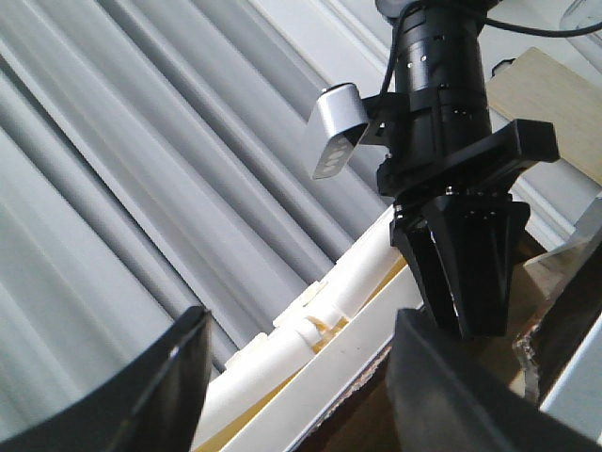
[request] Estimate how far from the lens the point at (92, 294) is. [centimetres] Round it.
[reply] 78
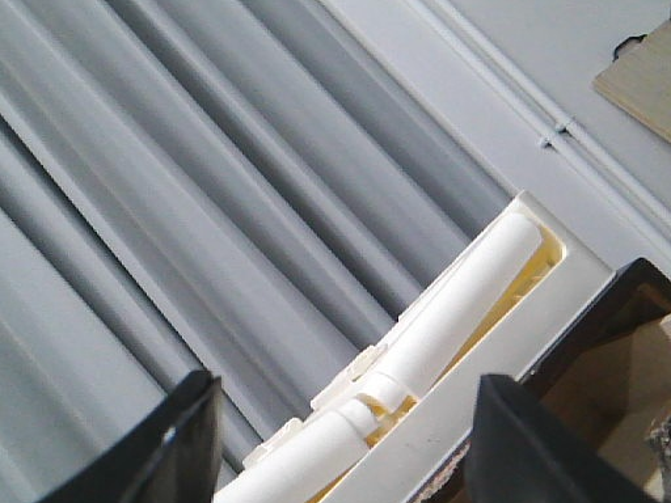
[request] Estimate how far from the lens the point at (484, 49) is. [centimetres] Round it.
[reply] 111
